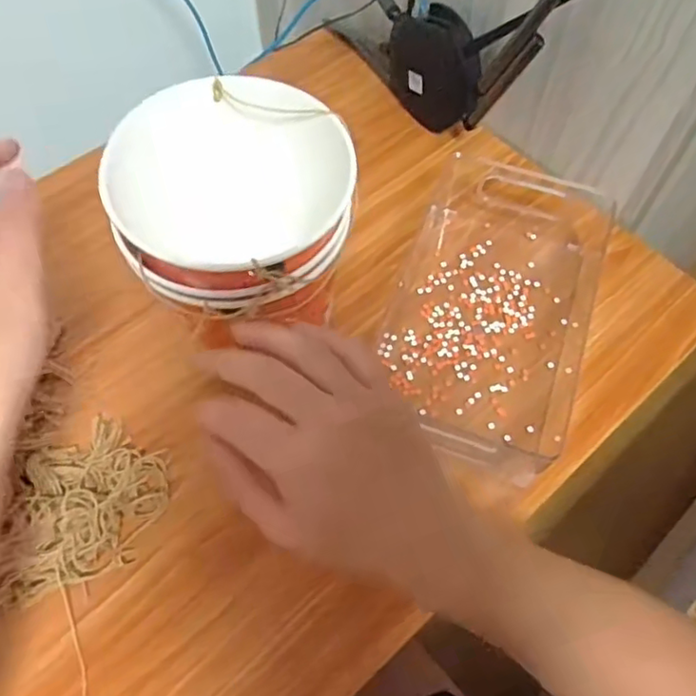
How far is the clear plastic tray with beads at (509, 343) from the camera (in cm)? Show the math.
Edges: (526, 170), (455, 457)
Physical span ≈ 26.5 cm
Span in pixels = √((526 - 455)² + (457 - 170)²) = 296 px
Focal length ≈ 610 px
Depth = focal length × physical span / span in pixels = 610 × 26.5 / 296 = 54.6 cm
